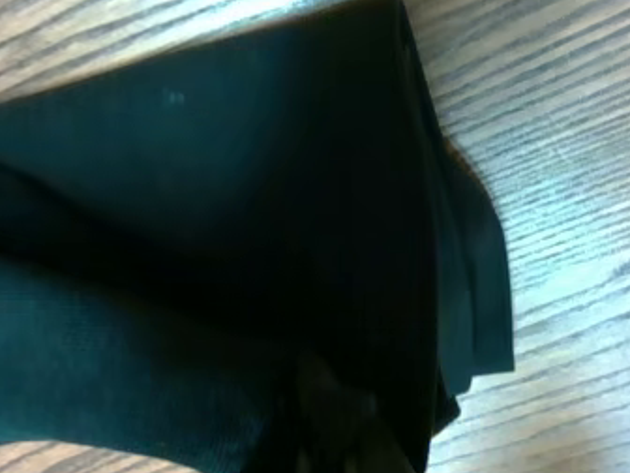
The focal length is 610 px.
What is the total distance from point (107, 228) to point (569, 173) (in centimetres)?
14.5

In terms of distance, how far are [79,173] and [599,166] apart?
0.516 ft

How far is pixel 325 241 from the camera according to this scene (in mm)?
190

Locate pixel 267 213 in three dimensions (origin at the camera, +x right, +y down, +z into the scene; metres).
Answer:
(-0.015, -0.007, 0.190)

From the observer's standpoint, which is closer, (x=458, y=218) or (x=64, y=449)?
(x=458, y=218)

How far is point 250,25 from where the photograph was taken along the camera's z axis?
0.165 meters

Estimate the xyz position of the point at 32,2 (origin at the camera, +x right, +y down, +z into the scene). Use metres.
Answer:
(-0.079, -0.065, 0.167)

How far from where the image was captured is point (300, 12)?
6.36 inches

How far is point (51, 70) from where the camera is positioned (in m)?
0.177

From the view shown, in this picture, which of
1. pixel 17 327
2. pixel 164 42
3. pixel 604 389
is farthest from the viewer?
pixel 604 389

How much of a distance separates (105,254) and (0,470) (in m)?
0.150

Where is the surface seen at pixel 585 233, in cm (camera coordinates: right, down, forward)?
(8.5, -0.1, 19.0)

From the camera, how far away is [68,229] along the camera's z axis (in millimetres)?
199

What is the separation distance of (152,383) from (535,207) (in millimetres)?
132

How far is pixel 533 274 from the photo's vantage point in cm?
20.0

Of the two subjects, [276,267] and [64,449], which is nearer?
[276,267]

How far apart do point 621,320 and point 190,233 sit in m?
0.147

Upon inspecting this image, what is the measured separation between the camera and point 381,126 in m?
0.170

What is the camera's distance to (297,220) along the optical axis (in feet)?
0.620

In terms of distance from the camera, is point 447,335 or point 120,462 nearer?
point 447,335

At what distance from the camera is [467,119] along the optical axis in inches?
6.82

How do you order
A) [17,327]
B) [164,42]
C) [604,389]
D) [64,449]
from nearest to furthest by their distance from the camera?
[164,42]
[17,327]
[604,389]
[64,449]
